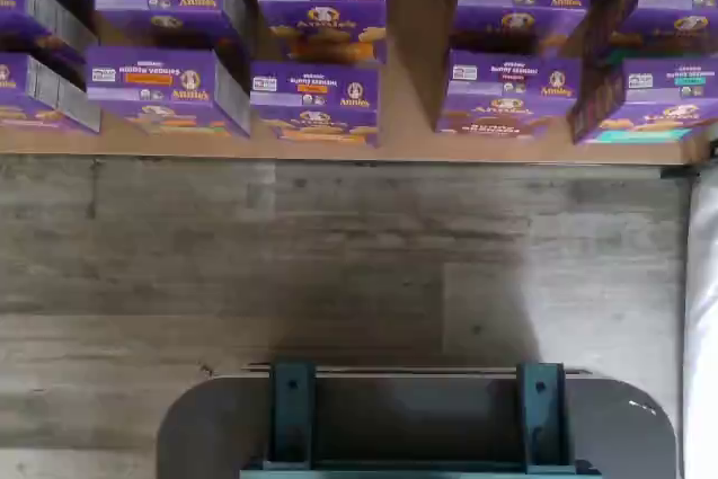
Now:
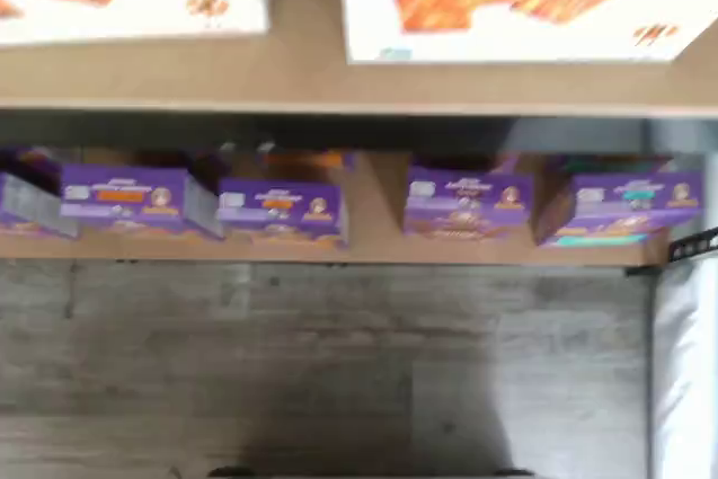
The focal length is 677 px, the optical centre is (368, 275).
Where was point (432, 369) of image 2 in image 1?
[462, 271]
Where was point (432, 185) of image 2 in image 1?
[475, 69]
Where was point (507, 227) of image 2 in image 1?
[549, 118]
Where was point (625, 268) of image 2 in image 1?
[663, 168]
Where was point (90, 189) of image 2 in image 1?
[117, 72]
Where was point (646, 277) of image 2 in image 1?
[682, 179]
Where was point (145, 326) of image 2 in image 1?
[171, 226]
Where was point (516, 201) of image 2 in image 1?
[563, 86]
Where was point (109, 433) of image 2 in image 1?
[138, 332]
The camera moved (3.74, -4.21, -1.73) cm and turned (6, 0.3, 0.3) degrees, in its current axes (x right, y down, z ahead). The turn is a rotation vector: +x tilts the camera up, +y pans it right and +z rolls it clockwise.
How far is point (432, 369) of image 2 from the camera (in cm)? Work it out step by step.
Match in image 1: (462, 271)
Lens distortion: small
Without the rotation = (462, 271) rotated by (-6, -0.3, -0.3) degrees = (459, 342)
Parallax in x = 459 - 432 = 27 px
Pixels from centre = 459 - 368 = 91 px
Depth = (focal length · move right - pixels from centre · move ahead) / parallax = (677 · 3.74 - 91 · (-1.73)) / 27 = (2531.98 - (-157.43)) / 27 = 2689.41 / 27 = 99.6 cm
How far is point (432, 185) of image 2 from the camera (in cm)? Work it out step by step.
Match in image 1: (475, 69)
Lens distortion: small
Without the rotation = (475, 69) rotated by (-6, -0.3, -0.3) degrees = (468, 144)
Parallax in y = 144 - 185 = -41 px
Pixels from centre = 144 - 275 = -131 px
Depth = (focal length · move down - pixels from centre · move ahead) / parallax = (677 · (-4.21) - (-131) · (-1.73)) / (-41) = (-2850.17 - 226.63) / (-41) = -3076.8 / (-41) = 75.0 cm
